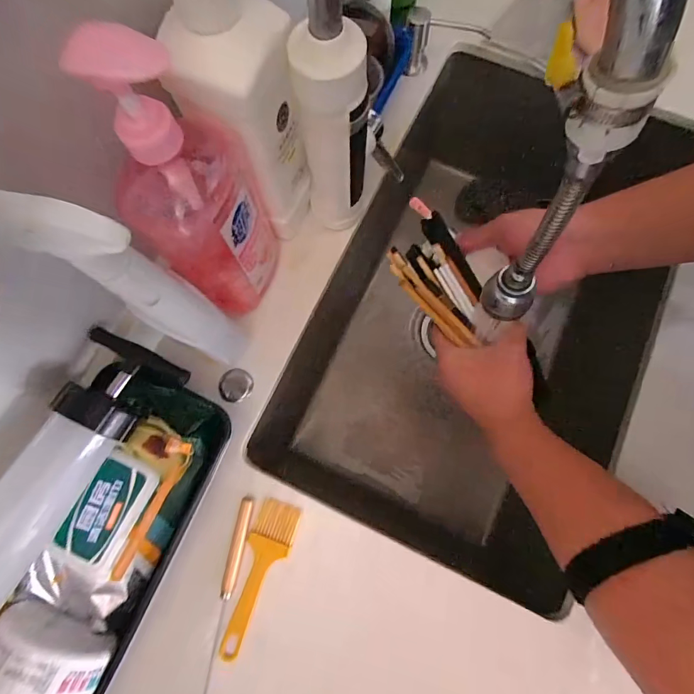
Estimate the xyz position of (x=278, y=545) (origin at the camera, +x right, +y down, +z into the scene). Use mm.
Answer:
(-66, 193, 377)

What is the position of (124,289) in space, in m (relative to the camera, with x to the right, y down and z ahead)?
(-0.150, -0.039, 0.262)

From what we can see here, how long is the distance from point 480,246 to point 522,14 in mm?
339

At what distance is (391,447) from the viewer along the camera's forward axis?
621 mm

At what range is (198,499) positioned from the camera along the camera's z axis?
366mm

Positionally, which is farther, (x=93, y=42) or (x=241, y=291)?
(x=241, y=291)

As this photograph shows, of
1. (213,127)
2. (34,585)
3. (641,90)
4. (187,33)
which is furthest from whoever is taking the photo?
(34,585)

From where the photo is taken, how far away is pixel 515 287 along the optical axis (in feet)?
0.957

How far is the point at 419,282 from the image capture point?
37.6 centimetres

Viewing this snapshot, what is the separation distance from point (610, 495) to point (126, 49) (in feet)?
1.437

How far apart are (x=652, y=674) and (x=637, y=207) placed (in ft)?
1.128

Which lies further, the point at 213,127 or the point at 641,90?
the point at 213,127

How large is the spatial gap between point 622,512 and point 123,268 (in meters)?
0.406

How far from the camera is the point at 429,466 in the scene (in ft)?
1.978

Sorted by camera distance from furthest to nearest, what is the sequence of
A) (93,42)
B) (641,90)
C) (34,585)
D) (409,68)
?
(409,68) > (34,585) > (93,42) > (641,90)

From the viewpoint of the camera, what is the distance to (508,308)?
1.019 feet

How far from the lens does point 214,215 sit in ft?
0.944

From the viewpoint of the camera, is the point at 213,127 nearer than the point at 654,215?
Yes

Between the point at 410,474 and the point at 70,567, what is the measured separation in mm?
424

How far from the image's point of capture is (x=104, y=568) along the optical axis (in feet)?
1.111

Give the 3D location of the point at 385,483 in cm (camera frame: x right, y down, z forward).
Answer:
(5.8, 20.4, 58.5)

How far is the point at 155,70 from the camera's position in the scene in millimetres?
196

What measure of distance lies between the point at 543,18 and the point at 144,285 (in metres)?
0.626
